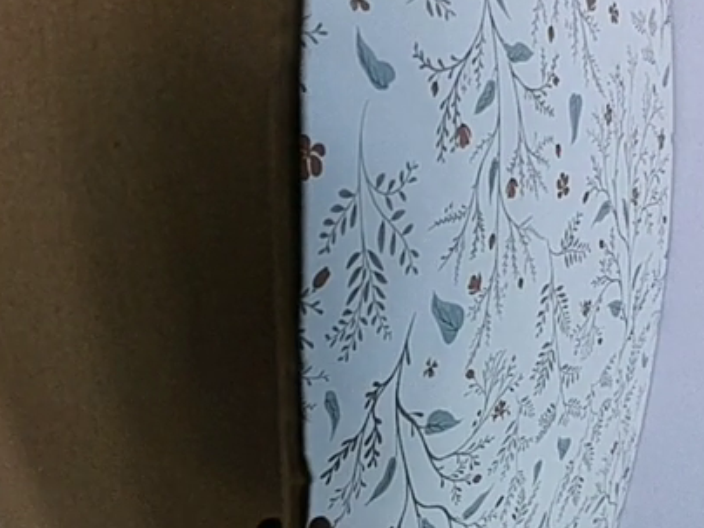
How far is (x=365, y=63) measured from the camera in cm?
22.7

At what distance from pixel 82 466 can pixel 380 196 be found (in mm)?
158

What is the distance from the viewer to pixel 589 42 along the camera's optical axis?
13.85 inches

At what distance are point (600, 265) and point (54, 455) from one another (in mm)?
383

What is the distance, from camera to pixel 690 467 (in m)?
0.563

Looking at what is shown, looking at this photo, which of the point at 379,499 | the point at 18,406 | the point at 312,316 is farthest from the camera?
the point at 379,499

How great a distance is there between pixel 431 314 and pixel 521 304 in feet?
0.281

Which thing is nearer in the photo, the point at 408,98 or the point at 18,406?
the point at 18,406

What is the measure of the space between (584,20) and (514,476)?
1.020 feet

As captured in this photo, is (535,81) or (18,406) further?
(535,81)

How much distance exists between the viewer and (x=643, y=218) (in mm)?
464

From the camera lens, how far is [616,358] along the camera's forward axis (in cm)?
48.1

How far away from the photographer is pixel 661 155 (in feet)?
1.560

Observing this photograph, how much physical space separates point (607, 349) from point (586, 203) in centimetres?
14.7

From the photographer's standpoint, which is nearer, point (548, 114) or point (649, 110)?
point (548, 114)

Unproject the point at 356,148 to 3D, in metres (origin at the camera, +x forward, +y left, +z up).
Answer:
(0.232, -0.002, 0.045)

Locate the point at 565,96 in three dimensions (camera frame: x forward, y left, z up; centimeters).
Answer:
(33.9, -13.2, 10.0)

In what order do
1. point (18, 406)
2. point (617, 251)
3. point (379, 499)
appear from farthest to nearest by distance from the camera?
1. point (617, 251)
2. point (379, 499)
3. point (18, 406)

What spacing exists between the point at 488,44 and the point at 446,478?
9.44 inches

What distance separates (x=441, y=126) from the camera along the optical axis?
0.265m

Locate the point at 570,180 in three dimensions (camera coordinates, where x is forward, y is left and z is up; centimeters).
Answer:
(35.9, -13.9, 5.1)

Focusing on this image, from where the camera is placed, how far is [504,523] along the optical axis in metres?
0.406

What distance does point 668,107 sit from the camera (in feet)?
1.550
